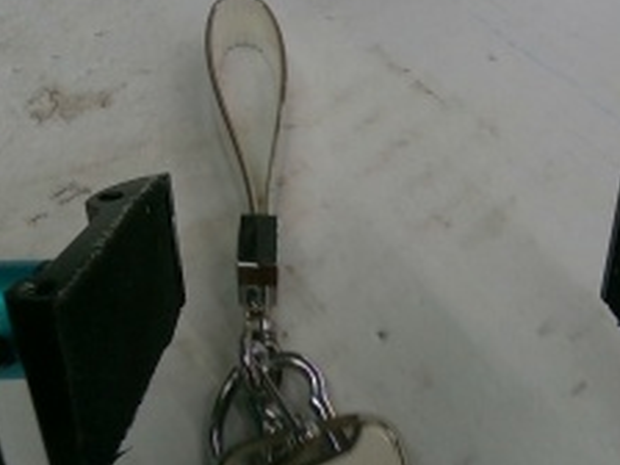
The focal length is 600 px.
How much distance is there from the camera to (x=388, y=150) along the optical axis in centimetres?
16.3

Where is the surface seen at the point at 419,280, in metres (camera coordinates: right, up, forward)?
(0.026, -0.011, 0.141)

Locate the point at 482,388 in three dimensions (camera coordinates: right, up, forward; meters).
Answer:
(0.037, -0.034, 0.127)

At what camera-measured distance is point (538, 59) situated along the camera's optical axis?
0.612 ft

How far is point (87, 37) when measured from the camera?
182mm

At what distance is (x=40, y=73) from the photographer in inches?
6.79

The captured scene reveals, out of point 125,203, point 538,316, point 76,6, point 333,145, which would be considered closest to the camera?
point 125,203

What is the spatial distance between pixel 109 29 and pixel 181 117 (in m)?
0.04

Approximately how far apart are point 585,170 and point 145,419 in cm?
12.9

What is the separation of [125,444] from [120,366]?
0.04 meters

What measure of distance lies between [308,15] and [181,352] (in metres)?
0.12

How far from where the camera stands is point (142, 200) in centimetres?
9.3

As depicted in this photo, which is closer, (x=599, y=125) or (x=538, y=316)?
(x=538, y=316)

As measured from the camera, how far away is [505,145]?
16.6cm

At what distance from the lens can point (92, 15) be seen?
187 millimetres

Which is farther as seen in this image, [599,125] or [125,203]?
[599,125]

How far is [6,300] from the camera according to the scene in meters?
0.07

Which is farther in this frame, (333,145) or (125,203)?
(333,145)

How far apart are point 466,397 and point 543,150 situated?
0.08 metres

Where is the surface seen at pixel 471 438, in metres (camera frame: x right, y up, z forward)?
(0.033, -0.042, 0.121)

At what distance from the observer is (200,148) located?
0.16 m

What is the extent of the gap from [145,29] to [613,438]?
16.6 centimetres

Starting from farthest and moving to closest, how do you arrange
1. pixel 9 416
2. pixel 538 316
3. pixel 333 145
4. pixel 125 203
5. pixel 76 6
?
pixel 76 6, pixel 333 145, pixel 538 316, pixel 9 416, pixel 125 203
